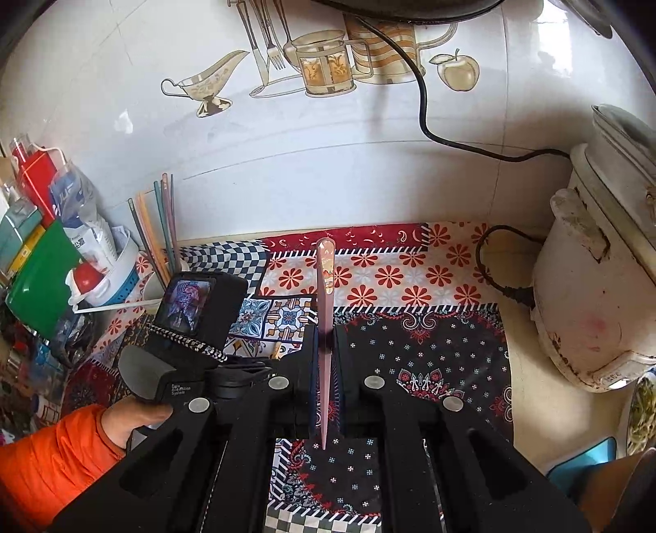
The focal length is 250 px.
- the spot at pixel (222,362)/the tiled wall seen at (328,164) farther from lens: the tiled wall seen at (328,164)
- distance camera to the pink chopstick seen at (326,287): 10 cm
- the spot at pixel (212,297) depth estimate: 17 cm
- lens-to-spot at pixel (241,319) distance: 36 cm
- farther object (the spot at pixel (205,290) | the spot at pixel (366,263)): the spot at pixel (366,263)
